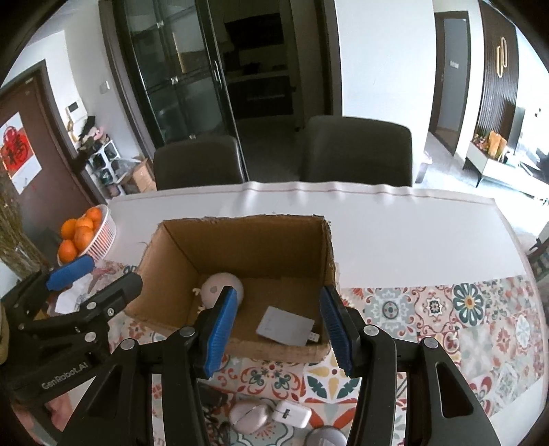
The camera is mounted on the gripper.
How far is point [243, 81] from me, looking through this camera, in mm?

2469

which one closer to camera, the flat white plug box seen at [285, 326] or the white charger seen at [292, 413]?

white charger

Report the depth value at the open cardboard box seen at [247, 240]. [mm]

277

Tell me how far into the scene point [164, 230] sits, measured from the camera. [mm]

277

Which one is closer to the lens, point [261, 232] or point [392, 243], in this image?

point [261, 232]

depth from camera for point [245, 226]
[mm]

256

